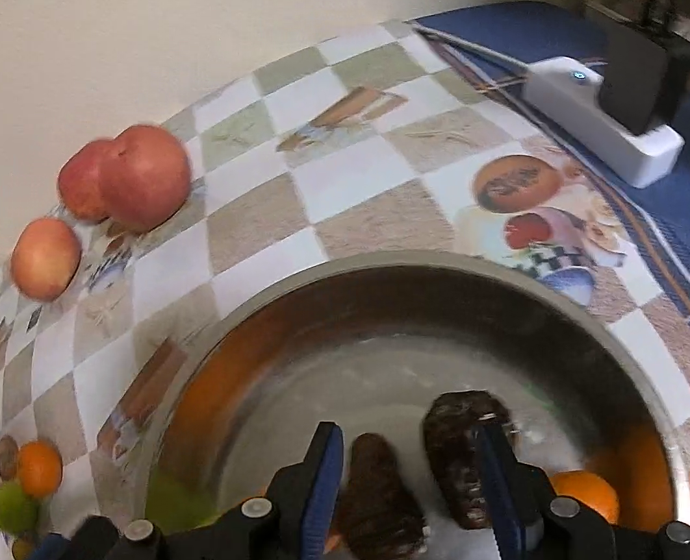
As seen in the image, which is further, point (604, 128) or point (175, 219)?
point (175, 219)

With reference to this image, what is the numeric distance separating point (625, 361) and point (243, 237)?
0.211m

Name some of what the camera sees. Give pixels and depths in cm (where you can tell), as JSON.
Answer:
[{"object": "orange", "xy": [587, 496]}, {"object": "bowl", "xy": [408, 265], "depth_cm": 16.8}]

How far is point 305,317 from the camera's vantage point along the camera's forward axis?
0.181 metres

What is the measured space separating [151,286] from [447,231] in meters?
0.190

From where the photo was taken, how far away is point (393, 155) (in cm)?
23.8

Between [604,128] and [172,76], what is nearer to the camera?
[604,128]

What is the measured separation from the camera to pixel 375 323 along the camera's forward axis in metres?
0.182

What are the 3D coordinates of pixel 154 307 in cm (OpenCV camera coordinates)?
(-12.2, 1.4, 23.4)

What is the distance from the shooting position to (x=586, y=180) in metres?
0.191

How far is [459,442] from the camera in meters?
0.128

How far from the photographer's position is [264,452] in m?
0.174

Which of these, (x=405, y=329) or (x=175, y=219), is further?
(x=175, y=219)

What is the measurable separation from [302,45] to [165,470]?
0.391 m

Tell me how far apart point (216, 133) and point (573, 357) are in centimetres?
32.4

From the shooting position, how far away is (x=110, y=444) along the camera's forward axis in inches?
7.97

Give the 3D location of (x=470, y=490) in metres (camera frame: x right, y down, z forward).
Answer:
(0.043, 0.075, 0.123)

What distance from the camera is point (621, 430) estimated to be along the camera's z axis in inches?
4.73
